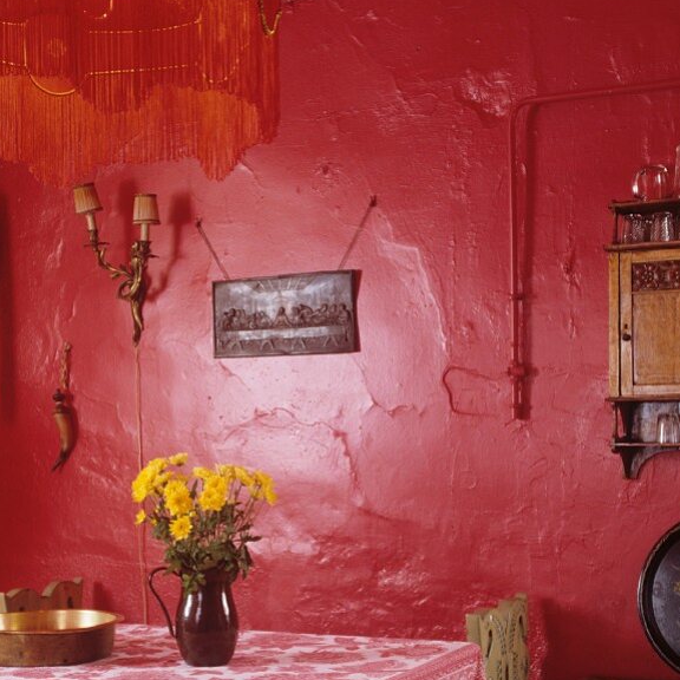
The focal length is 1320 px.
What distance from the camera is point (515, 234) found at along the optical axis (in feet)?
14.2

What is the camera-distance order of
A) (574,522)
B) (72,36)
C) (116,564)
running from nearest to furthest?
1. (72,36)
2. (574,522)
3. (116,564)

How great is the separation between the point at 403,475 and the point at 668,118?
1428 mm

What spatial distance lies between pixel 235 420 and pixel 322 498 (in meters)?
0.45

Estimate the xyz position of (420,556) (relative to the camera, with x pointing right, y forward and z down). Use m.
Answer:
(0.27, 4.45, 0.73)

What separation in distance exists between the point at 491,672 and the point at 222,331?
174 centimetres

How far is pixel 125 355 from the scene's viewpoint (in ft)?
16.5

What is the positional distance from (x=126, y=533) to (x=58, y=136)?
82.2 inches

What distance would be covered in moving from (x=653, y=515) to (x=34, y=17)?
2393 millimetres

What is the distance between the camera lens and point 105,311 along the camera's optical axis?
16.6 ft

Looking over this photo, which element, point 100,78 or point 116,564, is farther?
point 116,564

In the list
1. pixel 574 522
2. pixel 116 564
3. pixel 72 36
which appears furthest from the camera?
pixel 116 564

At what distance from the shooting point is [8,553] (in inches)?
205

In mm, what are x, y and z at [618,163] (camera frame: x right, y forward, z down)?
(868, 4212, -549)

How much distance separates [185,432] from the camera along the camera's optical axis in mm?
4891

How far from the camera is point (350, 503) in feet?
15.0

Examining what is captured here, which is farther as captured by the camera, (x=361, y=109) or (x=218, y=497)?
(x=361, y=109)

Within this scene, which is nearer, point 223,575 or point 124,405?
point 223,575

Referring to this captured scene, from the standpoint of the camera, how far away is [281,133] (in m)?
4.77

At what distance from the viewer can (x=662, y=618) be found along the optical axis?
4062 mm

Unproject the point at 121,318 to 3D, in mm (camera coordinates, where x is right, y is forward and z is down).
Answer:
(-841, 5033, -84)

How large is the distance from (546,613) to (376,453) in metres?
0.79

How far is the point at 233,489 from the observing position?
4.76 meters
